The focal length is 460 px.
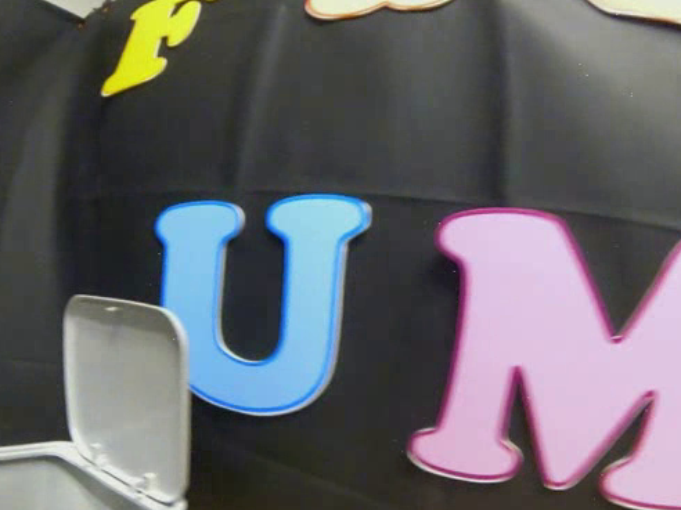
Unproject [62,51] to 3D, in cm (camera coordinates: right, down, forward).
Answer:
(-60.3, -58.9, 78.6)

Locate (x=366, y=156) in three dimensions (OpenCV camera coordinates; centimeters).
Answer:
(3.3, -13.5, 52.3)

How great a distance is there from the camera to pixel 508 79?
1.535ft

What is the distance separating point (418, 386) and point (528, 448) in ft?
0.459

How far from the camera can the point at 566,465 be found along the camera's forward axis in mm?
345

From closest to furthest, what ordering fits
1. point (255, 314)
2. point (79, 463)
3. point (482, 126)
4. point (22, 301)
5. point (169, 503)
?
point (169, 503) < point (79, 463) < point (482, 126) < point (255, 314) < point (22, 301)

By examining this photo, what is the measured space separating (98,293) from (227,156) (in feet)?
1.173

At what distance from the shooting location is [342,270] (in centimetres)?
50.6

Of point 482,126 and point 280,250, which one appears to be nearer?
point 482,126

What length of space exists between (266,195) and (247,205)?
1.19 inches

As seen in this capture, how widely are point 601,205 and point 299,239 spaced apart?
343mm

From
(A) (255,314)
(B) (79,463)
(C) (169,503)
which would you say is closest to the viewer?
(C) (169,503)

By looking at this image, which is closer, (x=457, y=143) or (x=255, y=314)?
(x=457, y=143)

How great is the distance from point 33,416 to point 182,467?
53.5 cm

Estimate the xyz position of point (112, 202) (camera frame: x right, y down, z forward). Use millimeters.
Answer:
(-394, -122, 707)

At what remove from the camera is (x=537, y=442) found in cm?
36.5

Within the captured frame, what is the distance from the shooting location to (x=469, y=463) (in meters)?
0.393

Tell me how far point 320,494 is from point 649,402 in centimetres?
40.7

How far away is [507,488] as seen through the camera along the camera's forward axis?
1.211 ft

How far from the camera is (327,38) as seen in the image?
1.960ft

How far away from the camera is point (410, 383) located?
448 mm

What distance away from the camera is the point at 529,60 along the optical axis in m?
0.462

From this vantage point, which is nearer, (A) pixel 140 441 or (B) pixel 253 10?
(A) pixel 140 441
